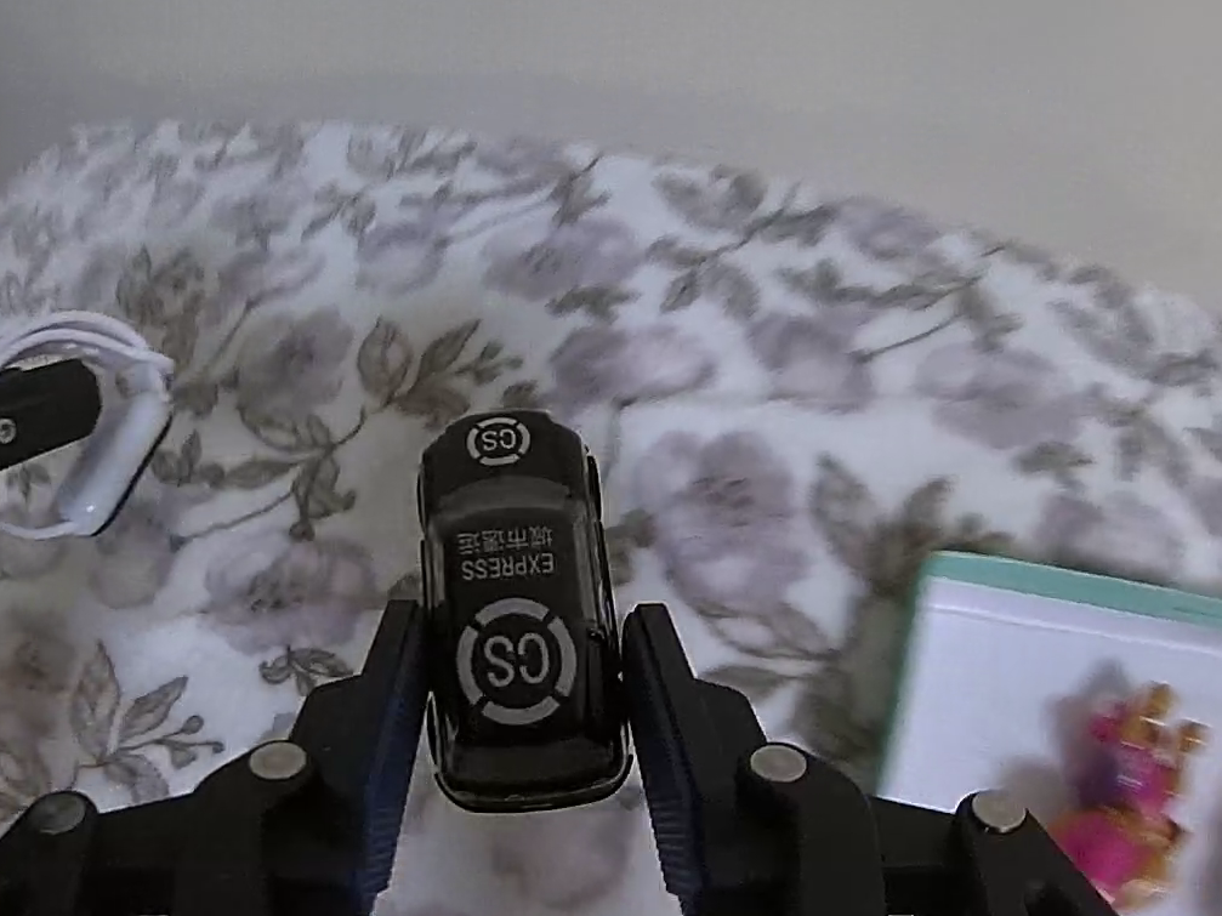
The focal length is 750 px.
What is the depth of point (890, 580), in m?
0.228
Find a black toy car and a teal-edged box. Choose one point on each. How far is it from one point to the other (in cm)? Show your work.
Black toy car: at (518, 626), depth ~ 10.8 cm
Teal-edged box: at (1147, 604), depth ~ 17.8 cm
Offset across the image ~ 21.2 cm
Depth offset = 17.8 - 10.8 = 7.0 cm
Total distance = sqrt(offset across the image**2 + depth offset**2) = sqrt(21.2**2 + 7.0**2) = 22.3 cm
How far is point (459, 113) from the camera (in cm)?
46.1
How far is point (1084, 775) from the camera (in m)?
0.168
